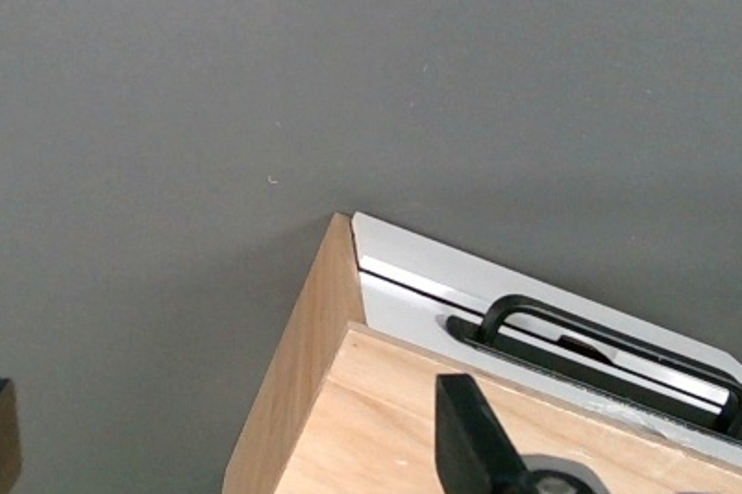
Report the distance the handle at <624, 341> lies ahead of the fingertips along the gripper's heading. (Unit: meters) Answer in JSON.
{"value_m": 0.246}
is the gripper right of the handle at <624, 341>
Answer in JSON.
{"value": false}
